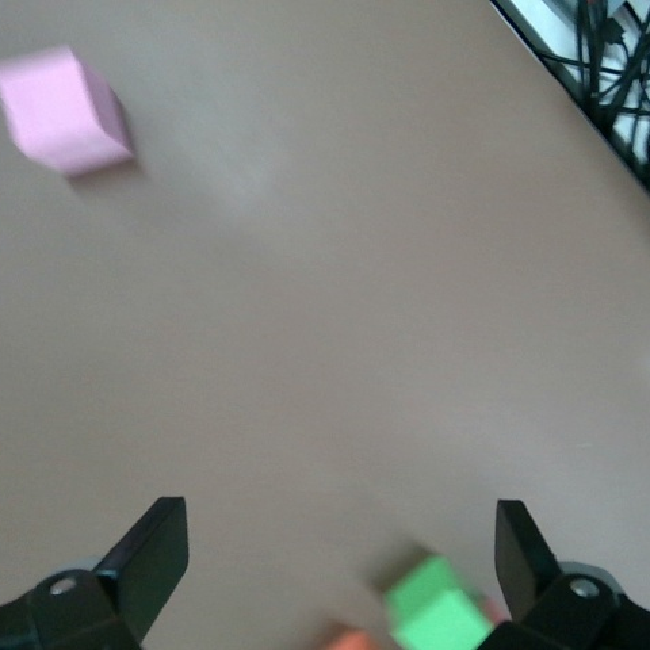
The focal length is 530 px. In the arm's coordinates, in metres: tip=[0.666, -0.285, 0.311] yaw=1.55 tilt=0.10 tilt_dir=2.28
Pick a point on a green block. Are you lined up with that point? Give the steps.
Green block: at (434, 615)
Spot straight below the gripper: (337, 393)
Gap right in the image ≈ 0.076 m
Gap up in the image ≈ -0.178 m
Image right, in the arm's axes = (cos(yaw), sin(yaw)) = (cos(1.55), sin(1.55)) = (0.021, 1.000)
Image up, in the arm's axes = (-sin(yaw), cos(yaw)) = (-1.000, 0.021)
Move = gap right * image right + gap up * image up = 0.076 * (0.021, 1.000) + (-0.178) * (-1.000, 0.021) = (0.180, 0.072) m
New position = tip + move = (0.666, -0.285) + (0.180, 0.072) = (0.846, -0.213) m
Length of the move = sqrt(0.180^2 + 0.072^2) = 0.194 m
Lined up (within 0.02 m)? 0.194 >= 0.02, so no
